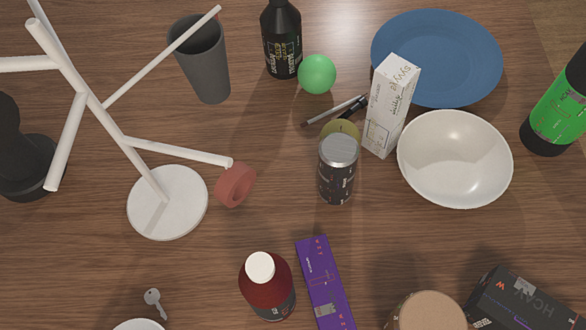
Of the plate near (442,55) and the can near (337,167), nearest the camera position is the can.
Seen from the camera, the pencil near (331,110) lies at a depth of seventy-five centimetres.
Comparing how far the point at (435,38) and the point at (195,206) are from the camera, the nearer is the point at (195,206).
In the real scene, the bolt near (354,108) and the plate near (442,55) are separated by twenty centimetres, point to point.
